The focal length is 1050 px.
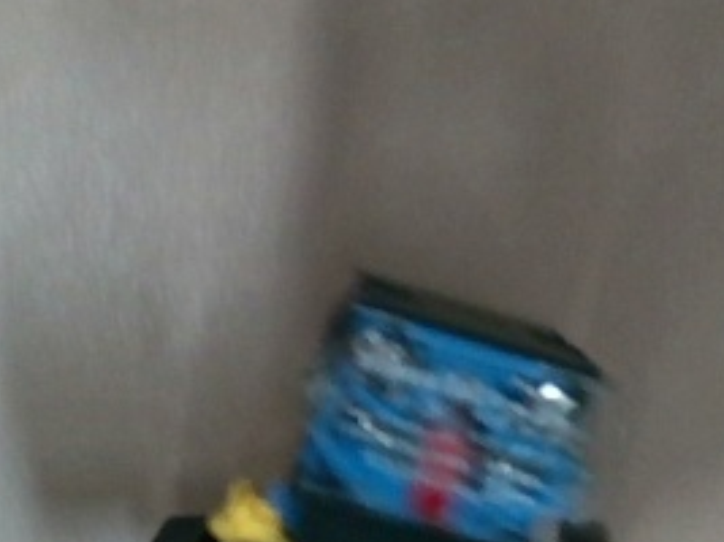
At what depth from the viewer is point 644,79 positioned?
0.148m

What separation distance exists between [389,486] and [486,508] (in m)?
0.012

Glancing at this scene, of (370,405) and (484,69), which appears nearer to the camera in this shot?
(370,405)

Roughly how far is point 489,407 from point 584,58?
5.4cm

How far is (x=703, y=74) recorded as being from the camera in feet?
0.486

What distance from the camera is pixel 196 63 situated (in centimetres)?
14.9

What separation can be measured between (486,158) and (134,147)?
5.0cm

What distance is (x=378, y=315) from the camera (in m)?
0.131

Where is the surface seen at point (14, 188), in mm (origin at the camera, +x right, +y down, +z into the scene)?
(-48, -12, 152)

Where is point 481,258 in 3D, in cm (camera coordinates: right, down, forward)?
(1.8, -0.2, 15.3)

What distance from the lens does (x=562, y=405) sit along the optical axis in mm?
129

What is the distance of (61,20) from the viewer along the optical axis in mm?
148

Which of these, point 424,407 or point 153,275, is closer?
point 424,407

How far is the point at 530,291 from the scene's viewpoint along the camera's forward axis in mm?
154

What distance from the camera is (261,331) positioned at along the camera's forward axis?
15.5 cm

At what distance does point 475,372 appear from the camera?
0.420 ft

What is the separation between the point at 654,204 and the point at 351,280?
4.6 centimetres

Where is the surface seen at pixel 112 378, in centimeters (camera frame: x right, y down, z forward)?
(-3.5, 1.5, 15.6)

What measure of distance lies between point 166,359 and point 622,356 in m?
0.067

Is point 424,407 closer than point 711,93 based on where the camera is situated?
Yes
